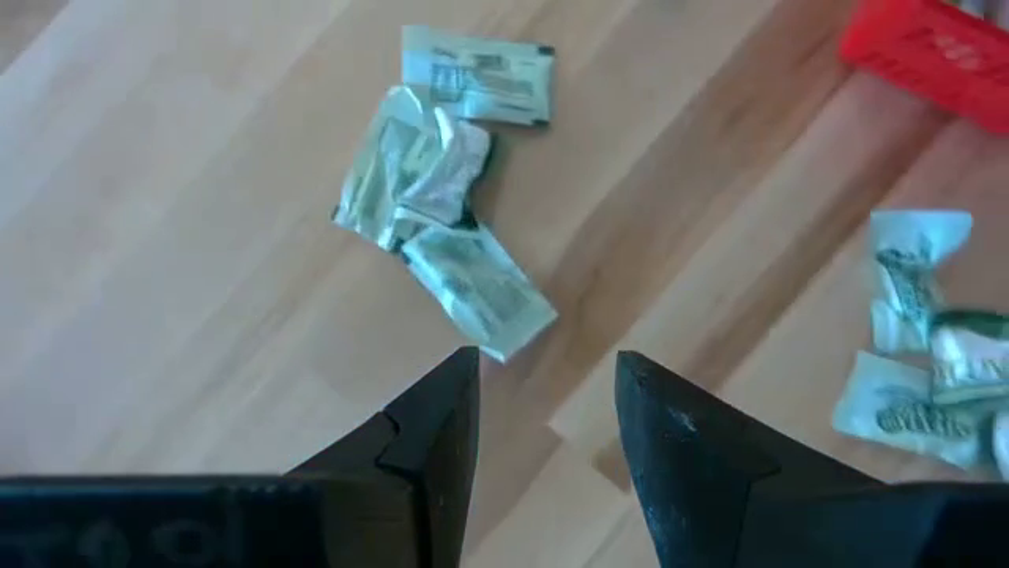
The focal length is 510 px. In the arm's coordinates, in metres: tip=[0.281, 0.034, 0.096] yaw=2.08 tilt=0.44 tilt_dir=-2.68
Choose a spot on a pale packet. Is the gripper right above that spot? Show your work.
Pale packet: pixel (498, 310)
Where the gripper would land: (528, 357)
Error right in the picture ≈ -0.012 m
Error up in the picture ≈ 0.019 m
Picture right, in the arm's axes = (cos(yaw), sin(yaw)) = (cos(2.08), sin(2.08)) = (-0.487, 0.873)
Picture up, in the arm's axes = (-sin(yaw), cos(yaw)) = (-0.873, -0.487)
Move = error right × picture right + error up × picture up = -0.012 × (-0.487, 0.873) + 0.019 × (-0.873, -0.487) = (-0.011, -0.020) m
New position = tip + move = (0.281, 0.034) + (-0.011, -0.020) = (0.270, 0.014) m
Length of the move = √((-0.011)² + (-0.020)²) = 0.023 m
Lined up (within 0.02 m)? 0.023 ≥ 0.02, so no
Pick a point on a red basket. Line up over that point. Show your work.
Red basket: pixel (934, 48)
Where the gripper would land: (528, 357)
Error right in the picture ≈ 0.141 m
Error up in the picture ≈ 0.108 m
Picture right, in the arm's axes = (cos(yaw), sin(yaw)) = (cos(2.08), sin(2.08)) = (-0.487, 0.873)
Picture up, in the arm's axes = (-sin(yaw), cos(yaw)) = (-0.873, -0.487)
Move = error right × picture right + error up × picture up = 0.141 × (-0.487, 0.873) + 0.108 × (-0.873, -0.487) = (-0.163, 0.070) m
New position = tip + move = (0.281, 0.034) + (-0.163, 0.070) = (0.118, 0.104) m
Length of the move = √((-0.163)² + 0.070²) = 0.177 m
Lined up before the move (within 0.02 m)? 0.177 ≥ 0.02, so no
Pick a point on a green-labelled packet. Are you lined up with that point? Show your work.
Green-labelled packet: pixel (421, 155)
Where the gripper would land: (528, 357)
Error right in the picture ≈ -0.043 m
Error up in the picture ≈ 0.083 m
Picture right, in the arm's axes = (cos(yaw), sin(yaw)) = (cos(2.08), sin(2.08)) = (-0.487, 0.873)
Picture up, in the arm's axes = (-sin(yaw), cos(yaw)) = (-0.873, -0.487)
Move = error right × picture right + error up × picture up = -0.043 × (-0.487, 0.873) + 0.083 × (-0.873, -0.487) = (-0.052, -0.078) m
New position = tip + move = (0.281, 0.034) + (-0.052, -0.078) = (0.229, -0.044) m
Length of the move = √((-0.052)² + (-0.078)²) = 0.094 m
Lined up (within 0.02 m)? 0.094 ≥ 0.02, so no
